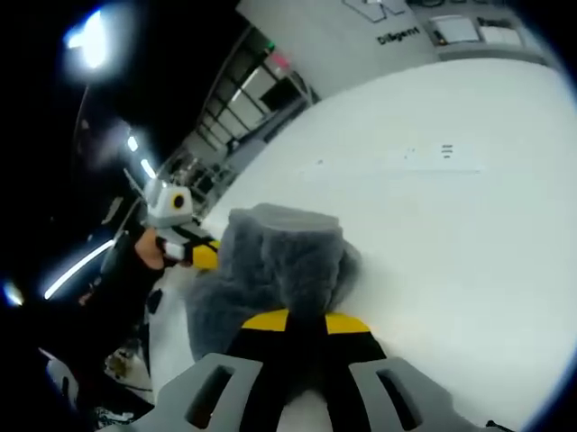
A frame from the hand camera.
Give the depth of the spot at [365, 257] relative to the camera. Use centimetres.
Estimated at 14.6 cm.
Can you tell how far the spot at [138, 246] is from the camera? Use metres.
Approximately 0.264 m.
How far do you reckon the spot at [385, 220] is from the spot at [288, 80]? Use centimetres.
Around 335.4 cm.
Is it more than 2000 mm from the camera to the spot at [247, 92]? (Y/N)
Y
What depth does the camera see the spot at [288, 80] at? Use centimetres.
The camera is 249.7 cm from the spot at [288, 80].
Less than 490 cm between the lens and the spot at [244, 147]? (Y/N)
Y
